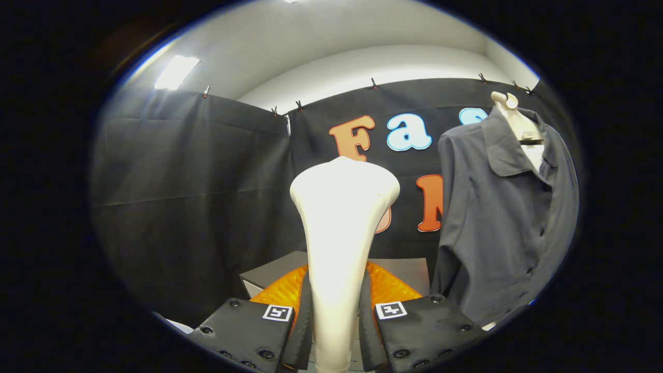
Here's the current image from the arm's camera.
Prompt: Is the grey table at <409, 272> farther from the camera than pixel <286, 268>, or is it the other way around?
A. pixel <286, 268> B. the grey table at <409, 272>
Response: A. pixel <286, 268>

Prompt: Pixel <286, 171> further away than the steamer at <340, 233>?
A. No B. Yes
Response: B. Yes

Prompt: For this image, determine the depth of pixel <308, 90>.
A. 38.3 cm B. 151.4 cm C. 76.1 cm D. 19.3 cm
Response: B. 151.4 cm

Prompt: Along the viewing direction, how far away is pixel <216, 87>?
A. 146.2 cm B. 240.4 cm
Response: A. 146.2 cm

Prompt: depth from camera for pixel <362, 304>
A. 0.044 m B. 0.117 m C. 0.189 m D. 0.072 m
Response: D. 0.072 m

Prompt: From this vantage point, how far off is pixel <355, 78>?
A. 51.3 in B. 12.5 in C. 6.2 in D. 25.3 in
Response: A. 51.3 in

